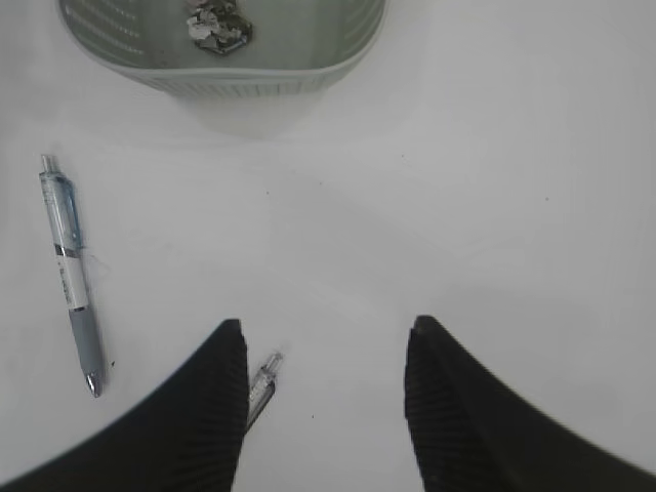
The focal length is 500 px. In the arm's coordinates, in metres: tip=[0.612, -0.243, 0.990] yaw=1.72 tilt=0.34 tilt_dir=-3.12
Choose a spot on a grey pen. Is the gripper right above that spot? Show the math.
Grey pen: pixel (262, 386)
Spot straight below the gripper: (305, 236)
Error right in the image ≈ -0.027 m
Error up in the image ≈ -0.092 m
Image right, in the arm's axes = (cos(yaw), sin(yaw)) = (cos(1.72), sin(1.72)) = (-0.149, 0.989)
Image up, in the arm's axes = (-sin(yaw), cos(yaw)) = (-0.989, -0.149)
Move = error right × image right + error up × image up = -0.027 × (-0.149, 0.989) + (-0.092) × (-0.989, -0.149) = (0.095, -0.013) m
Target = tip + move = (0.612, -0.243) + (0.095, -0.013) = (0.707, -0.256) m
Length of the move = √(0.095² + (-0.013)²) = 0.096 m
Lined up (within 0.02 m)? 0.096 ≥ 0.02, so no
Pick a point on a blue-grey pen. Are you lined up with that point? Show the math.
Blue-grey pen: pixel (55, 187)
Spot straight below the gripper: (305, 236)
Error right in the image ≈ -0.149 m
Error up in the image ≈ 0.032 m
Image right, in the arm's axes = (cos(yaw), sin(yaw)) = (cos(1.72), sin(1.72)) = (-0.149, 0.989)
Image up, in the arm's axes = (-sin(yaw), cos(yaw)) = (-0.989, -0.149)
Move = error right × image right + error up × image up = -0.149 × (-0.149, 0.989) + 0.032 × (-0.989, -0.149) = (-0.009, -0.152) m
Target = tip + move = (0.612, -0.243) + (-0.009, -0.152) = (0.603, -0.395) m
Length of the move = √((-0.009)² + (-0.152)²) = 0.152 m
Lined up (within 0.02 m)? 0.152 ≥ 0.02, so no
